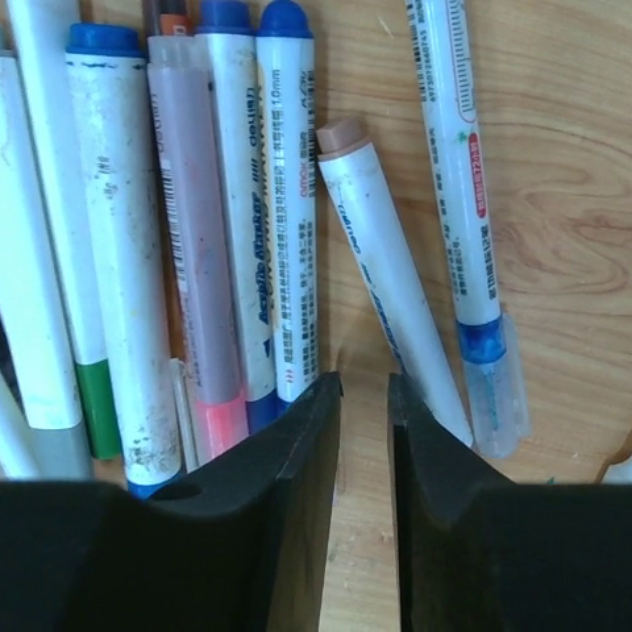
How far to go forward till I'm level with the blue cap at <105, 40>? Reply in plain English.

Moving straight along its axis, the tool tip reaches the level of the blue cap at <105, 40> after 3.3 cm.

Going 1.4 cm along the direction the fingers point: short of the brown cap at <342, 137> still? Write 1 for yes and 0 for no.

1

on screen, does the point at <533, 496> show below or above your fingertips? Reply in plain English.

In the photo, the point at <533, 496> is below the fingertips.

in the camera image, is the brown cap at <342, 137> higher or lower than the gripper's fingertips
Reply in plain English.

The brown cap at <342, 137> is higher in the camera image.

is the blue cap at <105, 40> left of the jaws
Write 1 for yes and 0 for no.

1

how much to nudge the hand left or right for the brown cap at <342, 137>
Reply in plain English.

Laterally, the brown cap at <342, 137> lies away from the gripper tips by 0.4 cm to the left.

